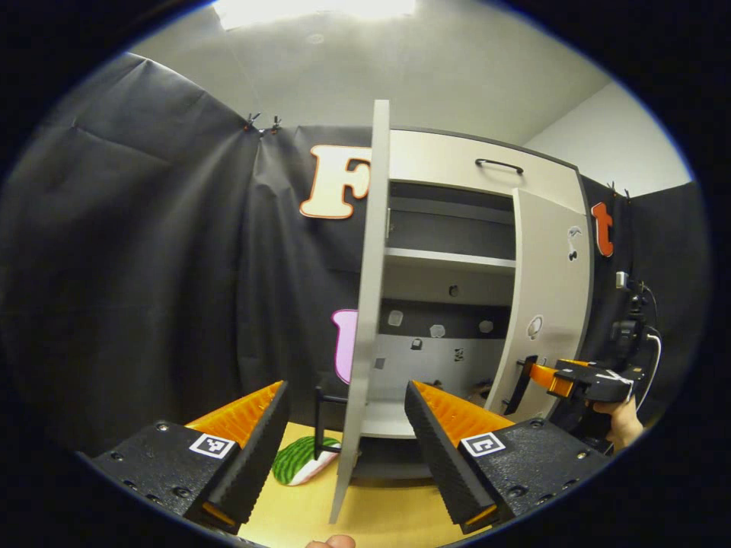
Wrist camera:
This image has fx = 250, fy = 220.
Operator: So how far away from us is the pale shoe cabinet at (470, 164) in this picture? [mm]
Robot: 454 millimetres
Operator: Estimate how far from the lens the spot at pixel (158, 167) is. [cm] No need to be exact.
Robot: 35 centimetres
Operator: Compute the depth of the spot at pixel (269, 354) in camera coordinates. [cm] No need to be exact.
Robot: 75 centimetres
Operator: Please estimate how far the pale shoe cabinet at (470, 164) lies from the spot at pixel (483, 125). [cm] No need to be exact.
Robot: 134 centimetres
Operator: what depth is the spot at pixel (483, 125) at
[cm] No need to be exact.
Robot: 125 centimetres
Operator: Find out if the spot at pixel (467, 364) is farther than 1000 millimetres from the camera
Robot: no
